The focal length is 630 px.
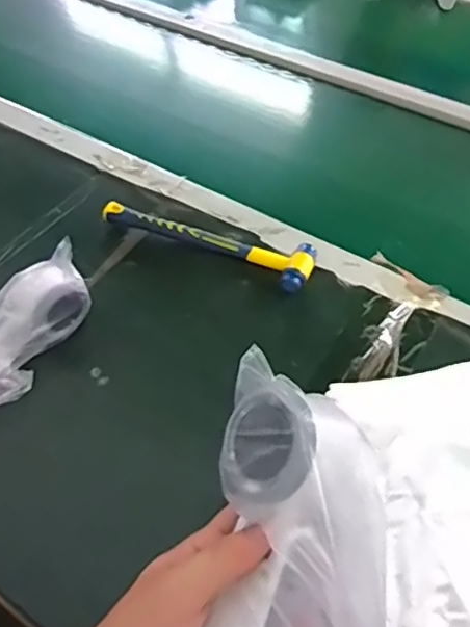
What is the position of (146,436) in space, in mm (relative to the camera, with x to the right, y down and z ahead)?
(-78, 107, 584)

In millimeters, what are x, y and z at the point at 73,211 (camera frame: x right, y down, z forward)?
(-190, -122, 748)

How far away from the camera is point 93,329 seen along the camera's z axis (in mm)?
642

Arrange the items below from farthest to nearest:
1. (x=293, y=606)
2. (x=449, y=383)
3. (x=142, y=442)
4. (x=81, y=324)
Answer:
(x=81, y=324) > (x=142, y=442) > (x=449, y=383) > (x=293, y=606)

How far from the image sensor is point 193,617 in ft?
1.069

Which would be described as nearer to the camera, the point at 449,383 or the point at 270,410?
the point at 270,410

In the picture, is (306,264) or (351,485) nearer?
(351,485)

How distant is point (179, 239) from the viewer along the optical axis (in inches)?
27.12

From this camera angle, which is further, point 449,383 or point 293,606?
point 449,383

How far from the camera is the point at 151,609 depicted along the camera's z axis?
328mm

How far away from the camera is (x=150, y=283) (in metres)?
0.668

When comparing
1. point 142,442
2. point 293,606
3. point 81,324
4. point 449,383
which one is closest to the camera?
point 293,606

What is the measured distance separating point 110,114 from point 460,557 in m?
2.071

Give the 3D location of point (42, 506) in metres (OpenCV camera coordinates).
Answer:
(-0.163, 0.162, 0.568)

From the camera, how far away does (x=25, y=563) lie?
552mm

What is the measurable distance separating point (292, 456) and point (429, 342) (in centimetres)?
31.6

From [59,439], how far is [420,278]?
1.266 feet

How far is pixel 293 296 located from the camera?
0.647 m

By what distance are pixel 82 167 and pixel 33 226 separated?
0.349 feet

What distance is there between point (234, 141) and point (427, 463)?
1947mm

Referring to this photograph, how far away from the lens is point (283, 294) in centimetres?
64.7

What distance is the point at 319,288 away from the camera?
2.145ft

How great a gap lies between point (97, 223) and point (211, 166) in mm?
1625
